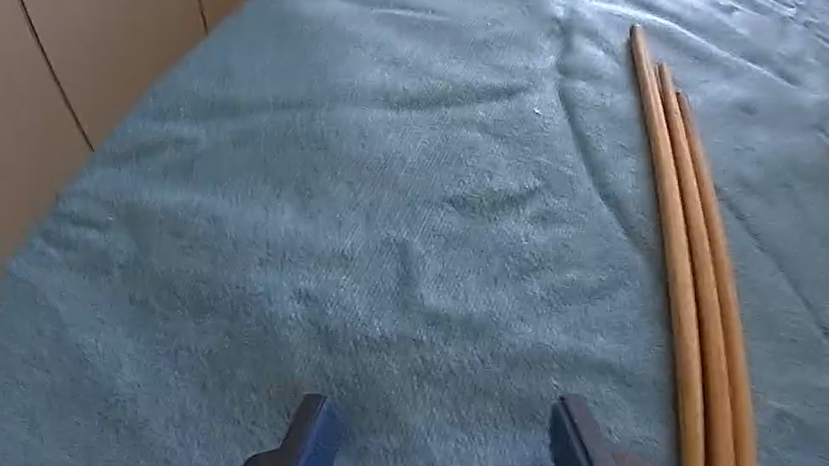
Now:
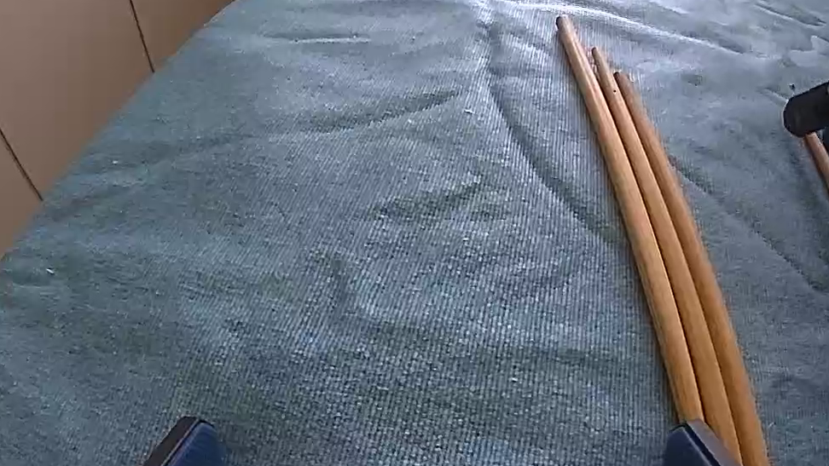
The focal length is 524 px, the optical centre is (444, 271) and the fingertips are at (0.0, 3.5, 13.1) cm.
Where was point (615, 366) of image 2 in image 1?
[640, 381]
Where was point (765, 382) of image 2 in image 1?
[766, 416]
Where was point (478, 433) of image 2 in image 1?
[517, 426]
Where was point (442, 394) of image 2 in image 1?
[489, 387]
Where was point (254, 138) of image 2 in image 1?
[327, 109]
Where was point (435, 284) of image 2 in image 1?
[492, 282]
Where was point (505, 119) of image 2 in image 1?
[571, 125]
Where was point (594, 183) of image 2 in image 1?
[644, 203]
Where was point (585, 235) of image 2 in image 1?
[630, 253]
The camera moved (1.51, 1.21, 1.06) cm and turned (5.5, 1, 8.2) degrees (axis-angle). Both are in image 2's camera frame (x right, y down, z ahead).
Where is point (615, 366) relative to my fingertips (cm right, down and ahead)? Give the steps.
Match in image 1: (640, 381)
Lens distortion: too large to triangulate
Depth ~ 12.6 cm
Right of the camera ~ 4.3 cm
Down from the camera ~ 2.4 cm
Offset = (right, down, depth) - fingertips = (4.3, 2.4, 12.6) - (0.0, 3.5, 13.1) = (4.3, -1.1, -0.5) cm
Between the fingers? maybe
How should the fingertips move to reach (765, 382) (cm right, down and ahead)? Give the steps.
Match in image 1: (766, 416)
Lens distortion: large, but it mostly cancels out here
Corrected for the turn = (766, 416) rotated by (-5.5, -1, -8.2) degrees = (783, 421)
Shift in y = 421 - 382 = 39 px
Pixels from centre = 421 - 271 = 150 px
Depth = (focal length * move down - pixels from centre * move ahead) / shift = (524 * 1.21 - 150 * 1.06) / 39 = (634.04 - 159) / 39 = 475.04 / 39 = 12.2 cm
Right of the camera ~ 8.8 cm
Down from the camera ~ 3.1 cm
Offset = (right, down, depth) - fingertips = (8.8, 3.1, 12.2) - (0.0, 3.5, 13.1) = (8.8, -0.4, -0.9) cm
Between the fingers? no
